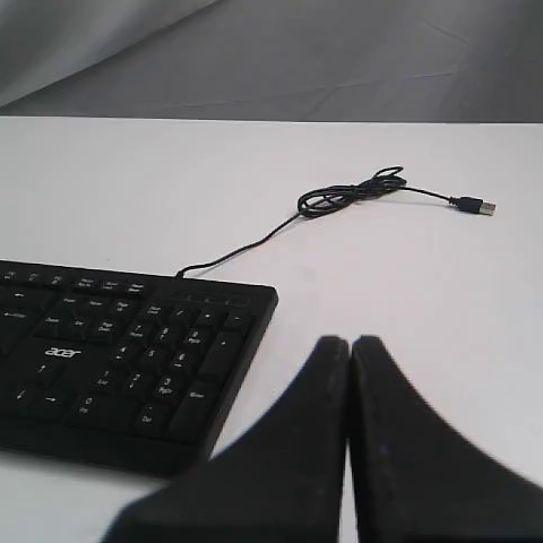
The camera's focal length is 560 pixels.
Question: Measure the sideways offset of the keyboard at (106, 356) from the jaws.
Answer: Approximately 13.9 cm to the left.

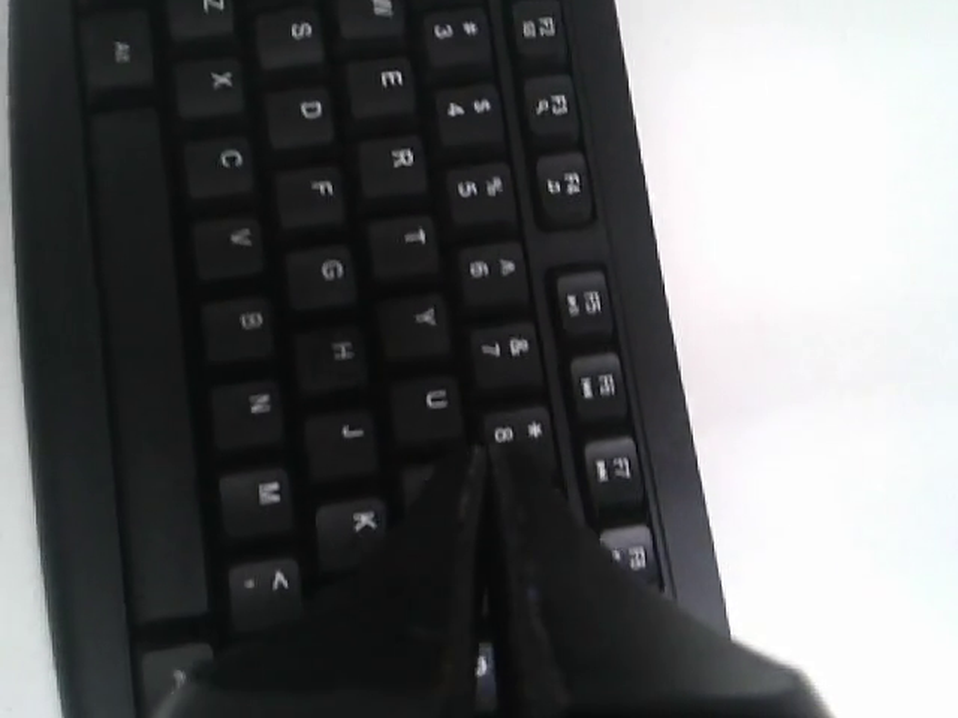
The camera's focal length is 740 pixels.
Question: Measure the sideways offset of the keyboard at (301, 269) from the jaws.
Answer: Approximately 3.9 cm to the left.

